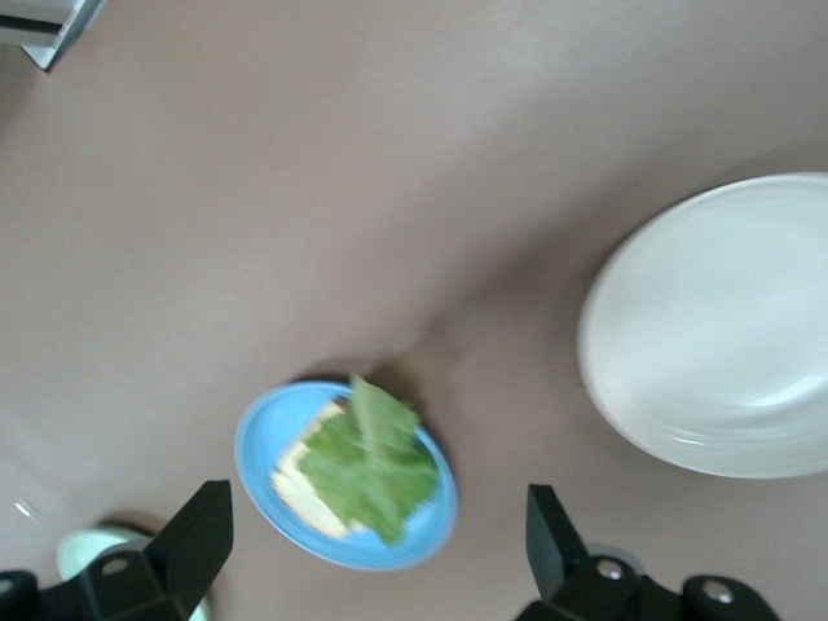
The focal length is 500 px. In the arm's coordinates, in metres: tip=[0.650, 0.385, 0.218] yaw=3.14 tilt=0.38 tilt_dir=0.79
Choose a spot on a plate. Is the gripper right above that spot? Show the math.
Plate: pixel (703, 330)
Spot straight below the gripper: (480, 287)
Error right in the image ≈ 0.147 m
Error up in the image ≈ -0.017 m
Image right, in the arm's axes = (cos(yaw), sin(yaw)) = (cos(3.14), sin(3.14)) = (-1.000, 0.002)
Image up, in the arm's axes = (-sin(yaw), cos(yaw)) = (-0.002, -1.000)
Move = error right · image right + error up · image up = 0.147 · (-1.000, 0.002) + (-0.017) · (-0.002, -1.000) = (-0.147, 0.017) m
New position = tip + move = (0.650, 0.385) + (-0.147, 0.017) = (0.503, 0.402) m
Distance to move = √((-0.147)² + 0.017²) = 0.148 m
Lined up (within 0.02 m)? 0.148 ≥ 0.02, so no
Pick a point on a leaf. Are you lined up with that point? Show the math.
Leaf: pixel (366, 465)
Spot straight below the gripper: (480, 287)
Error right in the image ≈ -0.078 m
Error up in the image ≈ -0.139 m
Image right, in the arm's axes = (cos(yaw), sin(yaw)) = (cos(3.14), sin(3.14)) = (-1.000, 0.002)
Image up, in the arm's axes = (-sin(yaw), cos(yaw)) = (-0.002, -1.000)
Move = error right · image right + error up · image up = -0.078 · (-1.000, 0.002) + (-0.139) · (-0.002, -1.000) = (0.078, 0.139) m
New position = tip + move = (0.650, 0.385) + (0.078, 0.139) = (0.728, 0.524) m
Distance to move = √(0.078² + 0.139²) = 0.159 m
Lined up (within 0.02 m)? 0.159 ≥ 0.02, so no
